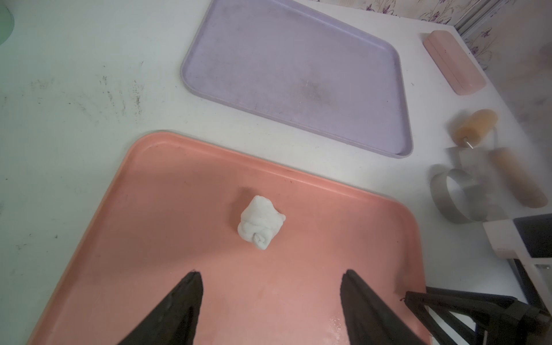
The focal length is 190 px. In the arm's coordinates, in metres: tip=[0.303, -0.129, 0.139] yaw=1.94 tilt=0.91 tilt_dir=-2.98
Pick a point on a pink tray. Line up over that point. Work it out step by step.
Pink tray: pixel (178, 209)
Going straight down, the gripper lands at: (243, 268)
Gap right in the image ≈ -0.075 m
Gap up in the image ≈ 0.057 m
Image right, in the arm's axes = (cos(yaw), sin(yaw)) = (cos(1.94), sin(1.94)) = (-0.361, 0.933)
Image up, in the arm's axes = (-sin(yaw), cos(yaw)) = (-0.933, -0.361)
Move = gap right × image right + gap up × image up = -0.075 × (-0.361, 0.933) + 0.057 × (-0.933, -0.361) = (-0.026, -0.091) m
Goal = tip + move = (0.303, -0.129) + (-0.026, -0.091) = (0.277, -0.220) m
Distance to move = √((-0.026)² + (-0.091)²) = 0.095 m
Lined up already (within 0.02 m)? 0.095 ≥ 0.02, so no
